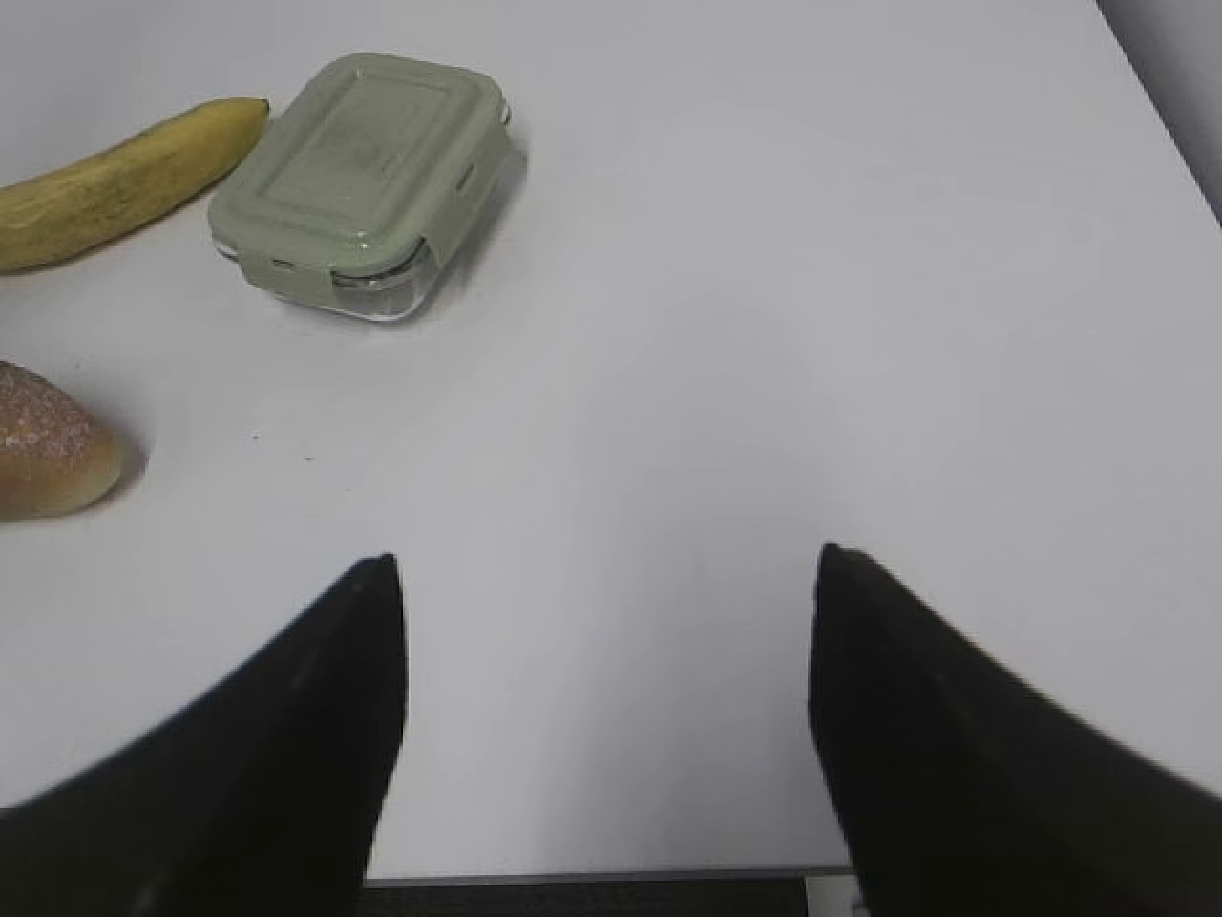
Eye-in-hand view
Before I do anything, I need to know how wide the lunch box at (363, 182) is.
11cm

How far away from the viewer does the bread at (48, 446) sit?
36cm

